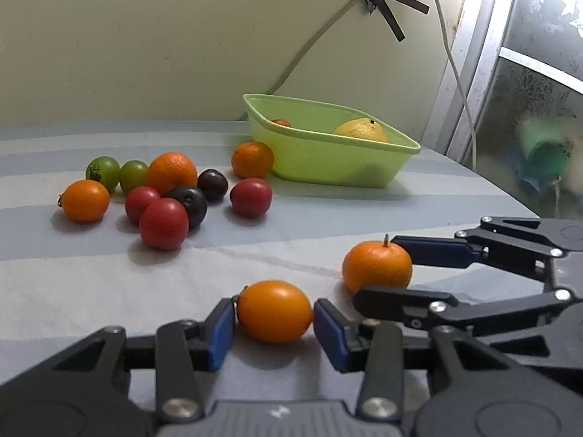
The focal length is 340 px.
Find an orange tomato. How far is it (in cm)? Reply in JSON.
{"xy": [86, 200], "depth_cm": 19.6}
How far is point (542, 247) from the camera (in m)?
0.143
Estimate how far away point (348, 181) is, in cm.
32.9
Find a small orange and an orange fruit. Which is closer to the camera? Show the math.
Small orange: pixel (252, 159), depth ≈ 29.0 cm
Orange fruit: pixel (373, 261), depth ≈ 17.9 cm
Compare the depths: 17.9 < 29.0
Answer: orange fruit
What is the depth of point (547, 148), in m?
0.490
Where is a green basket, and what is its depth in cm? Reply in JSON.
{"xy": [307, 153], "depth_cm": 29.6}
